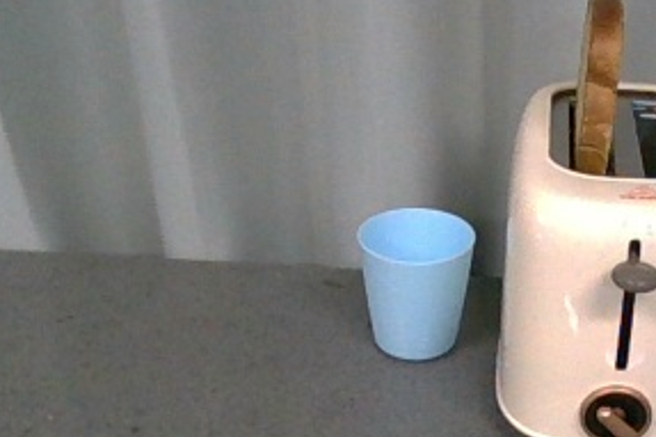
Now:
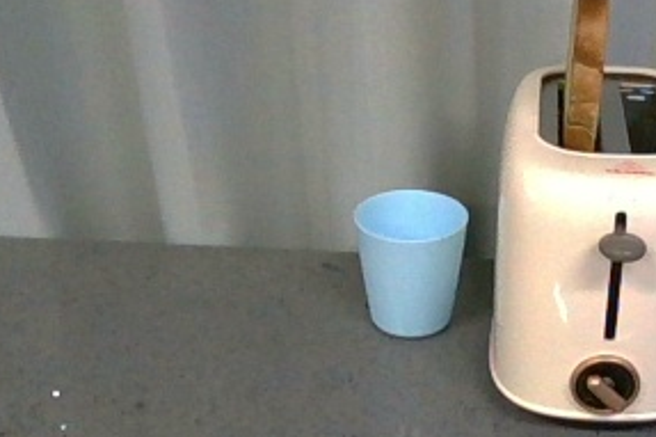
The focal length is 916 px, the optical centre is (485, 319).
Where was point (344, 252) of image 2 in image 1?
[347, 269]
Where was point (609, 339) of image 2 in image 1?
[620, 369]
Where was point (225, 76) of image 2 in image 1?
[227, 89]
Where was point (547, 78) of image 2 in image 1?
[558, 95]
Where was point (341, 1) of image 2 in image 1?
[347, 13]
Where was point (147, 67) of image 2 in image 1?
[147, 79]
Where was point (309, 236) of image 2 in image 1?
[312, 252]
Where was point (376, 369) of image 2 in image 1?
[378, 393]
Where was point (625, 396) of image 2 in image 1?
[636, 428]
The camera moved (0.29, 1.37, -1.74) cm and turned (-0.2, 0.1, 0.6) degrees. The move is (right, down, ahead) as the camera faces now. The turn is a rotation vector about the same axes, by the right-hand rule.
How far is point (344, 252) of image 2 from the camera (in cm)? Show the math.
In image 1: (347, 269)
Lens distortion: small
Without the rotation = (347, 269) rotated by (0.2, -0.1, -0.6) degrees = (345, 267)
Parallax in y = 267 - 252 = 15 px
Pixels from centre = 267 - 319 = -52 px
Depth = (focal length * move down - pixels from centre * move ahead) / parallax = (916 * 1.37 - (-52) * (-1.74)) / 15 = (1254.92 - 90.48) / 15 = 1164.44 / 15 = 77.6 cm
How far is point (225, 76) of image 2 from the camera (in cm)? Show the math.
In image 1: (227, 89)
Lens distortion: small
Without the rotation = (227, 89) rotated by (0.2, -0.1, -0.6) degrees = (223, 88)
Parallax in y = 88 - 76 = 12 px
Pixels from centre = 88 - 319 = -231 px
Depth = (focal length * move down - pixels from centre * move ahead) / parallax = (916 * 1.37 - (-231) * (-1.74)) / 12 = (1254.92 - 401.94) / 12 = 852.98 / 12 = 71.1 cm
